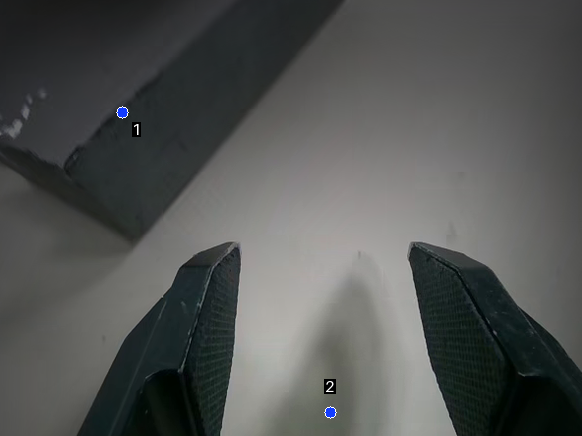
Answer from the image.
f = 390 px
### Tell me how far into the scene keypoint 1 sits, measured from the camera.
Around 10.8cm.

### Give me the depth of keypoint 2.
Around 10.7cm.

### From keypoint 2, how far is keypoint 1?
Around 10.2cm.

